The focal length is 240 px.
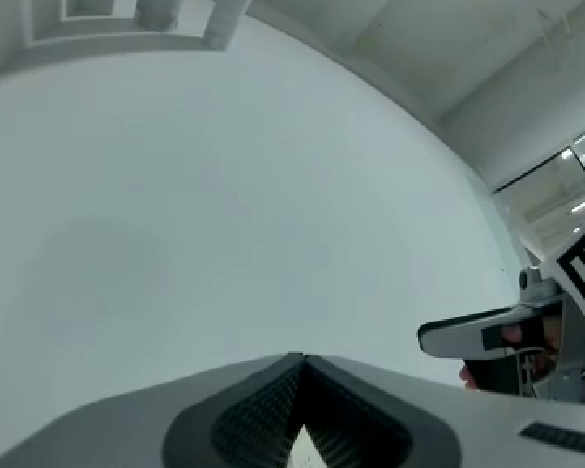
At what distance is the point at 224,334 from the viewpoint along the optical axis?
1.173ft

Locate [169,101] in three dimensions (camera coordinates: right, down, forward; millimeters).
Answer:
(-294, -316, 511)

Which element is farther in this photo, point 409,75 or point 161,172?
point 409,75

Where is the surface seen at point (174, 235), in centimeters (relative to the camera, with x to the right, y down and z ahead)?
(-19.8, 0.2, 38.8)

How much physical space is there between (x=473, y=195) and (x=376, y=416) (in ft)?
6.902

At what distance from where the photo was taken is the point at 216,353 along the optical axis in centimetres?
33.7

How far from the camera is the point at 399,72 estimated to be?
7.184 ft

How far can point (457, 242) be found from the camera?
1.003 metres

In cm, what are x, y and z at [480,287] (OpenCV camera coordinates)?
(87.4, 24.8, 94.7)

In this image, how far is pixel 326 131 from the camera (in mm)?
797

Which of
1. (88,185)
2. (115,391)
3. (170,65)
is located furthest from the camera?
(170,65)

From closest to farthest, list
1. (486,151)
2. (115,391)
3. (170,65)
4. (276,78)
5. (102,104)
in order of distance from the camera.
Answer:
(115,391)
(102,104)
(170,65)
(276,78)
(486,151)

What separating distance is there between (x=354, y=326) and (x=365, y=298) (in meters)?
0.079

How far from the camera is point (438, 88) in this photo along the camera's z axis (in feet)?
7.542

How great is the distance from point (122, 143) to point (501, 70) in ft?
11.689

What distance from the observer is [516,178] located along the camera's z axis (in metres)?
1.956

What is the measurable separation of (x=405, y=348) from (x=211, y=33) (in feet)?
3.609

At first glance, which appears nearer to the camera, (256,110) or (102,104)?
(102,104)

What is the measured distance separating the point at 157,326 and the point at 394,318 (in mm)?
516

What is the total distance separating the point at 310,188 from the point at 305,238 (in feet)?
0.505

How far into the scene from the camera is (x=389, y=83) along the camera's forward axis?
7.128 feet

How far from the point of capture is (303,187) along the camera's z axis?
604 mm

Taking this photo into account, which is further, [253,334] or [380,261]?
[380,261]
